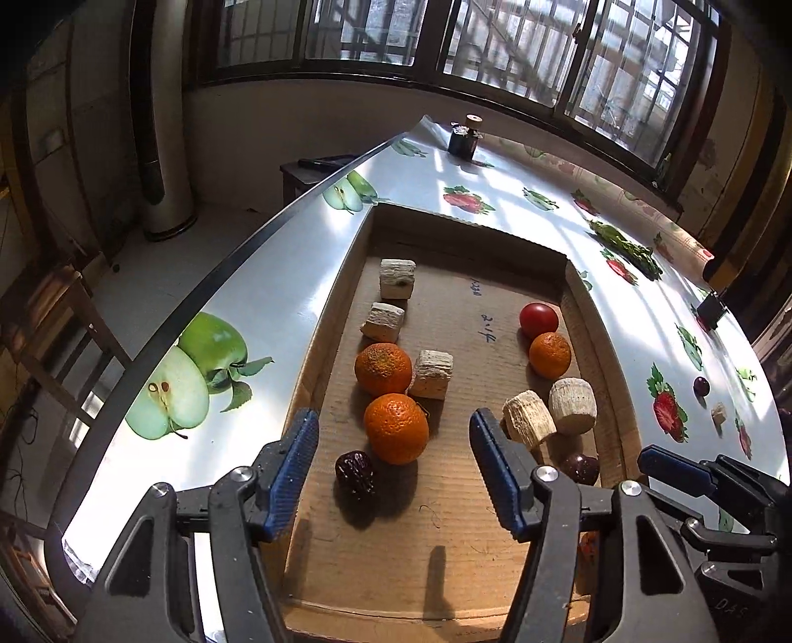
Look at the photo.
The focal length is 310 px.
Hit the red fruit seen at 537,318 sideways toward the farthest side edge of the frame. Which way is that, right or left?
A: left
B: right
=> A: left
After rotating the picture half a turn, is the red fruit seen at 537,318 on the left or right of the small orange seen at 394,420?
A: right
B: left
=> B: left
